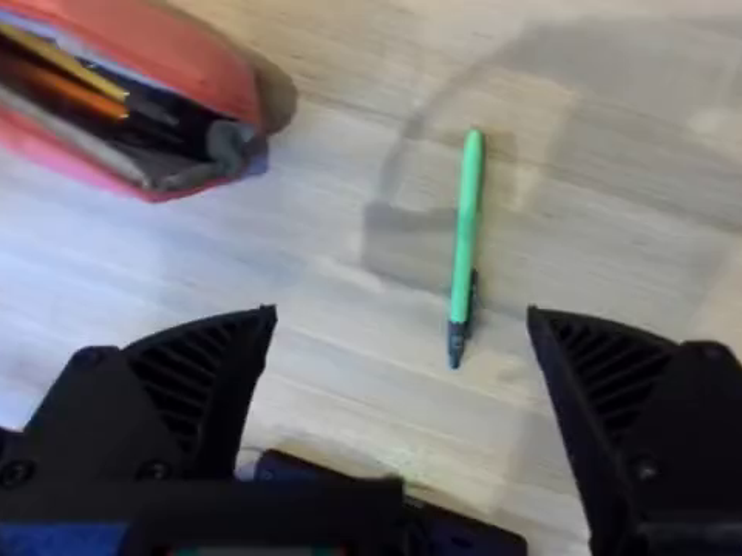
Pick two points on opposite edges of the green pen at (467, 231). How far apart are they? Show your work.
Physical size ≈ 14.7 cm
Endpoints: (457, 368), (476, 130)
Size in the image = sqrt((476 - 457)^2 + (368 - 130)^2) = 239 px
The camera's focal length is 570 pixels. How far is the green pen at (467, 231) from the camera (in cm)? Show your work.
Distance from the camera = focal length * physical size / size in the image = 570 * 14.7 / 239 = 35.1 cm
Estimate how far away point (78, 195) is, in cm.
37.3
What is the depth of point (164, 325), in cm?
39.4
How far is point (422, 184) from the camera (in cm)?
33.0
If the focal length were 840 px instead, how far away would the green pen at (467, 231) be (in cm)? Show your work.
Distance from the camera = focal length * physical size / size in the image = 840 * 14.7 / 239 = 51.7 cm
